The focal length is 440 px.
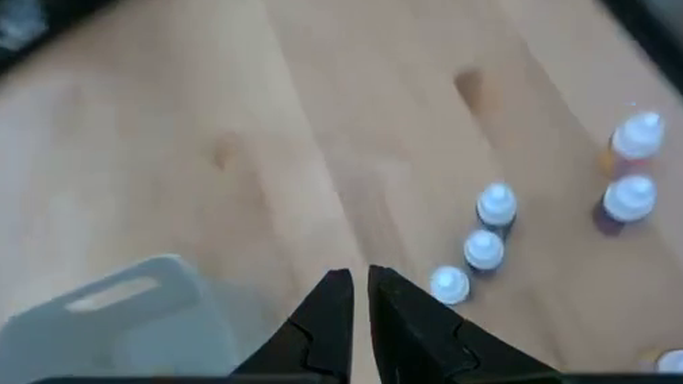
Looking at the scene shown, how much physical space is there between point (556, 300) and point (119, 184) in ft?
1.04

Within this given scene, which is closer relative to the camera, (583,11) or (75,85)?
(583,11)

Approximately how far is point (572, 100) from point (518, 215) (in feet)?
0.24

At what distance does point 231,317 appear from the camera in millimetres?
274

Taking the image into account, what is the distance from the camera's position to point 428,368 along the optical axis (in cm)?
6.6

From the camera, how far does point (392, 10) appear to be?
1.032ft

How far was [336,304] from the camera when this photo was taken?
0.08 meters

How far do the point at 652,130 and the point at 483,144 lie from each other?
85mm

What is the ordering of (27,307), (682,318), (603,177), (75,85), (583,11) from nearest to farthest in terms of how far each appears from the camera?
(682,318), (603,177), (583,11), (27,307), (75,85)

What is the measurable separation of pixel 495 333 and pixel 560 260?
5.0 cm

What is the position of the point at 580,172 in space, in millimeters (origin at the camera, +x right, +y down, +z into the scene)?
(128, -10, 242)

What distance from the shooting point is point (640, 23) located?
259mm

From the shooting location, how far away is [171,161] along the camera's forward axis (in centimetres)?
33.3

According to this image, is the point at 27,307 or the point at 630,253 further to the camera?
the point at 27,307

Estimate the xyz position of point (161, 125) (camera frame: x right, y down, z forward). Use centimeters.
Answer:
(-14.7, -5.4, 34.9)

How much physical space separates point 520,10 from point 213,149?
0.748ft

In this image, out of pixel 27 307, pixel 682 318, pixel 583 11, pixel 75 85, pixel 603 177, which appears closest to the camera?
pixel 682 318

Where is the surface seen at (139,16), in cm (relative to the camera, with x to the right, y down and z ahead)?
(-19.0, -16.5, 40.3)

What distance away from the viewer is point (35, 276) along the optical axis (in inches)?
13.29

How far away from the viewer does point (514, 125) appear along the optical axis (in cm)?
26.2

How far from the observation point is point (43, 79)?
42.0 centimetres

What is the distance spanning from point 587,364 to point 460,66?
181mm

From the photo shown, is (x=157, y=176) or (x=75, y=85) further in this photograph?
(x=75, y=85)
